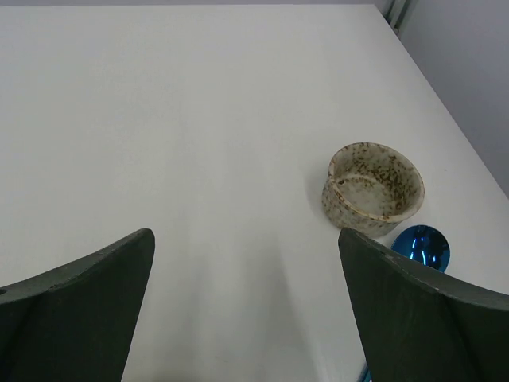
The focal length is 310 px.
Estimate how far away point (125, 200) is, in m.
0.25
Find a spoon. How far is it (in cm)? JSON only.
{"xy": [422, 246], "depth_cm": 22.7}
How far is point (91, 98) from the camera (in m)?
0.32
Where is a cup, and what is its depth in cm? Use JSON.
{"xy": [374, 189], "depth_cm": 27.0}
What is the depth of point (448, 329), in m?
0.07
